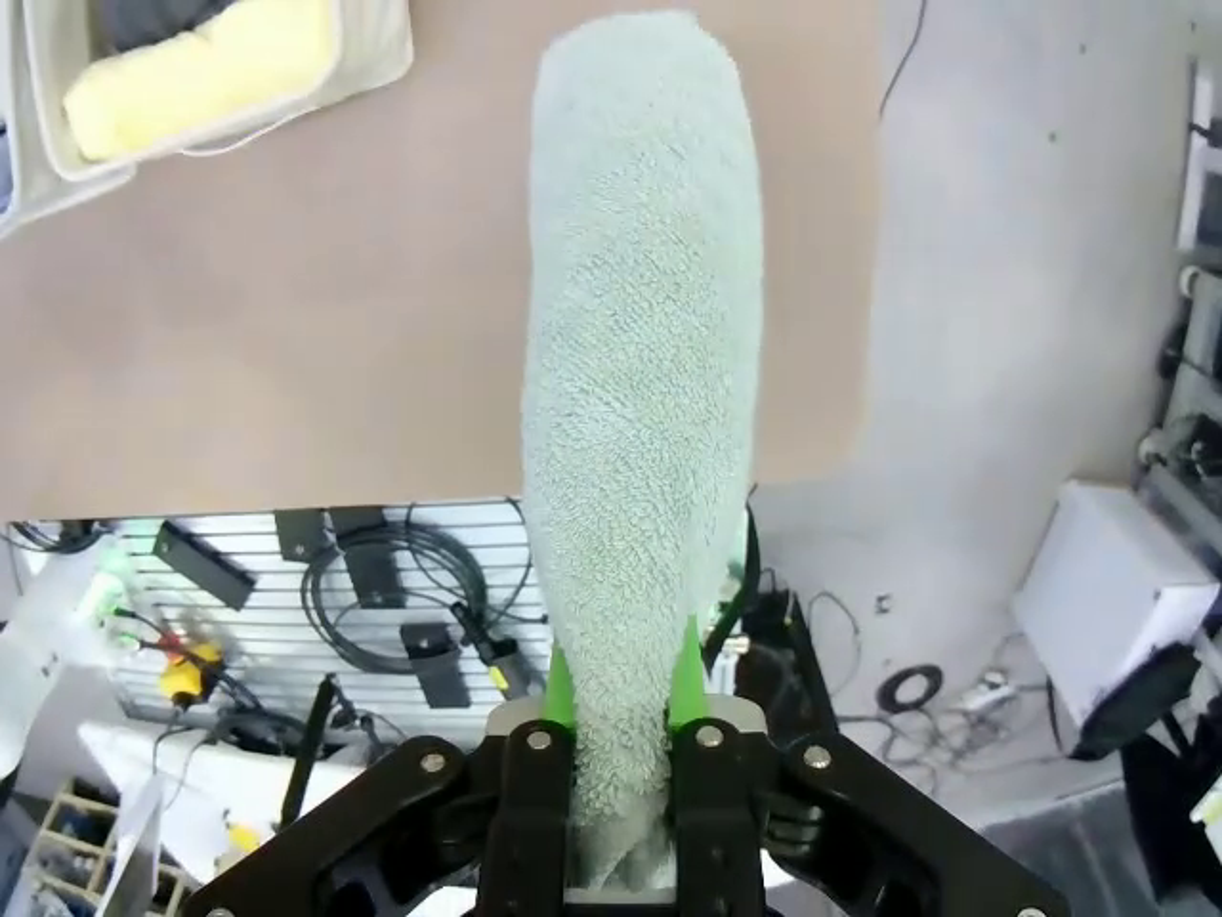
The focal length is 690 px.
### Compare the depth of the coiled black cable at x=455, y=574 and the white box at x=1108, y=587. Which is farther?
The white box.

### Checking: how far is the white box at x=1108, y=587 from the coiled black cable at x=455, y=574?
~161.5 cm.

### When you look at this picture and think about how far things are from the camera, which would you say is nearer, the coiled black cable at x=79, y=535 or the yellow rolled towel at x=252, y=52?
The yellow rolled towel.

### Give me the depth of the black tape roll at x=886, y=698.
~207.0 cm.

